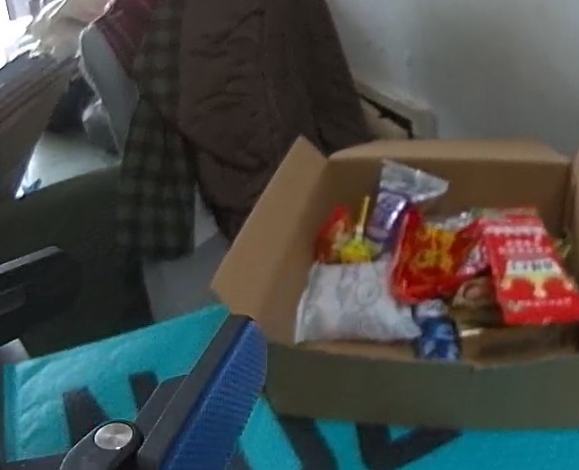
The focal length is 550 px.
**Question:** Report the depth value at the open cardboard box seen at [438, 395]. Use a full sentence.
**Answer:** Relative to the camera, the open cardboard box seen at [438, 395] sits at a depth of 13.0 inches.

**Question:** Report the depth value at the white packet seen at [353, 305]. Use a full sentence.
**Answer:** Relative to the camera, the white packet seen at [353, 305] sits at a depth of 16.7 inches.

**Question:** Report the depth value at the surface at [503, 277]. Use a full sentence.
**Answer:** Relative to the camera, the surface at [503, 277] sits at a depth of 13.4 inches.

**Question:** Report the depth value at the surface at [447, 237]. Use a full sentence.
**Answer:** Relative to the camera, the surface at [447, 237] sits at a depth of 17.2 inches.

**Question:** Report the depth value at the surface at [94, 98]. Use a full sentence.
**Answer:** Relative to the camera, the surface at [94, 98] sits at a depth of 67.3 inches.

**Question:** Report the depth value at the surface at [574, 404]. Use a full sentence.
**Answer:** Relative to the camera, the surface at [574, 404] sits at a depth of 12.3 inches.

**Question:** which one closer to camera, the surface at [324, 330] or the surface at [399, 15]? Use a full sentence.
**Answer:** Comparing the surface at [324, 330] and the surface at [399, 15], the smaller distance from the camera belongs to the surface at [324, 330].

